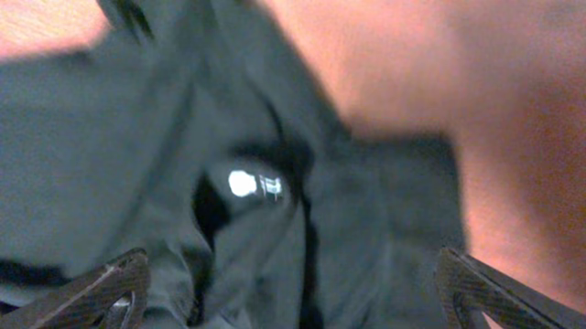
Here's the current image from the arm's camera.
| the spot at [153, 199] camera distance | 0.253 m |
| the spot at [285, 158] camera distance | 0.245 m |
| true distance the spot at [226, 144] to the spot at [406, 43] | 0.171 m |
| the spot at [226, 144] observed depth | 0.251 m |
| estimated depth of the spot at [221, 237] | 0.245 m |
